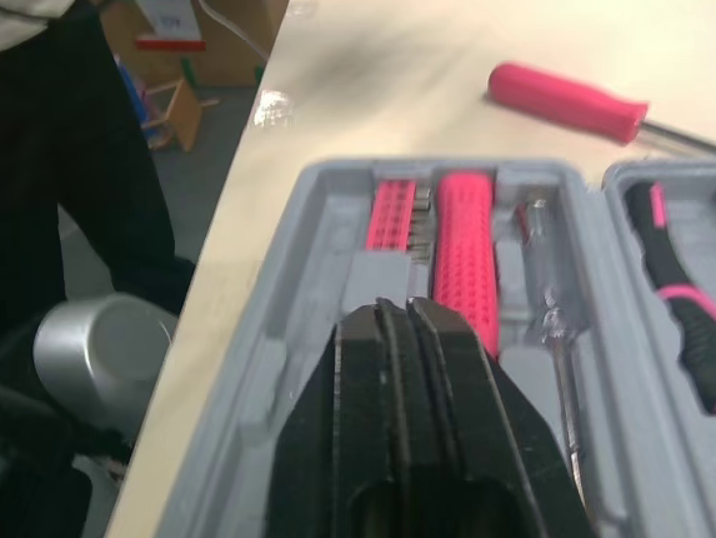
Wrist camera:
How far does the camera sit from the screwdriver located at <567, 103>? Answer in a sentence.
The screwdriver located at <567, 103> sits 10.1 inches from the camera.

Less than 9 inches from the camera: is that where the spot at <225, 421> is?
Yes.

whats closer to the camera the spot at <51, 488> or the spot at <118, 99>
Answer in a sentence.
Of the spot at <51, 488> and the spot at <118, 99>, the camera is closer to the spot at <51, 488>.

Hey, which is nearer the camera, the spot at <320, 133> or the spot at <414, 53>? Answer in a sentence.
Of the spot at <320, 133> and the spot at <414, 53>, the camera is closer to the spot at <320, 133>.

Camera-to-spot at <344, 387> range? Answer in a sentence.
Seen from the camera, the spot at <344, 387> lies at a depth of 2.6 inches.

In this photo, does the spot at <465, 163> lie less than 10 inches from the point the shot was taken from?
Yes.

